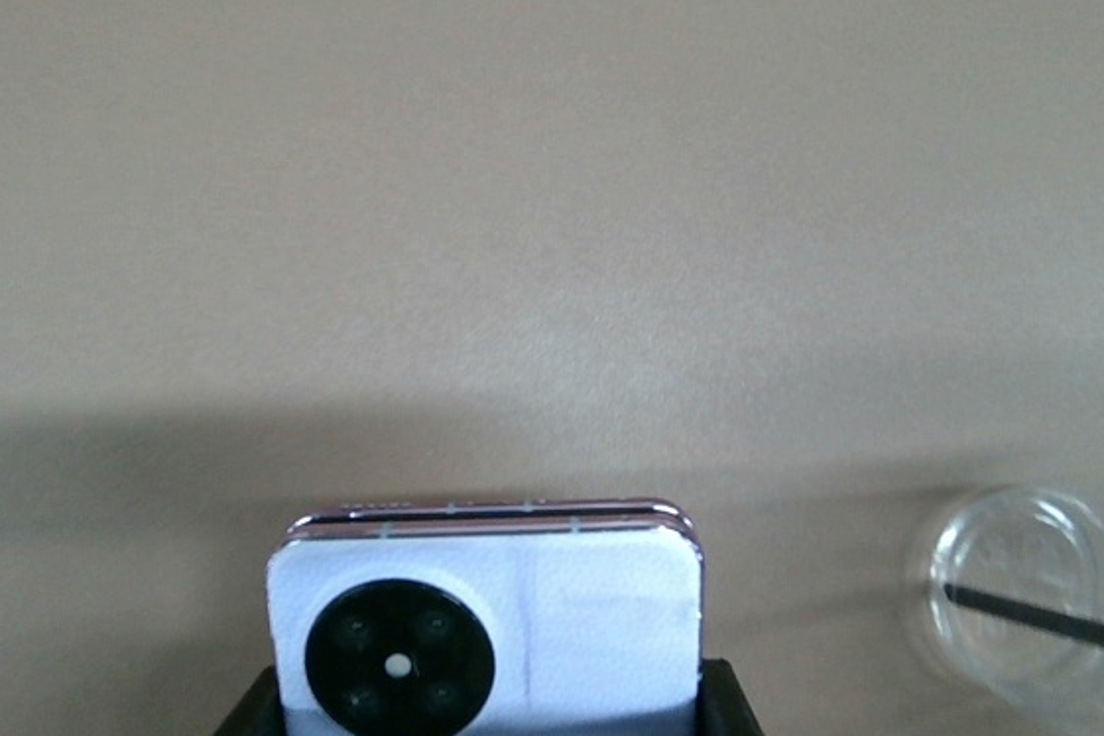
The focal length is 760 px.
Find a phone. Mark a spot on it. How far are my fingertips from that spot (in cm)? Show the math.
Where the fingertips would meet: pixel (497, 685), depth ≈ 16.4 cm
Phone: pixel (489, 662), depth ≈ 13.0 cm
Forward = object depth - fingertip depth = 13.0 - 16.4 = -3.4 cm
Right of the fingertips ≈ 0.1 cm
Down from the fingertips ≈ -1.6 cm
Distance = √(forward² + right² + down²) = √((-3.4)² + 0.1² + (-1.6)²) = 3.8 cm
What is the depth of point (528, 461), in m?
0.21
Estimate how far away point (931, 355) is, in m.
0.23
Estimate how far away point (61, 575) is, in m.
0.19
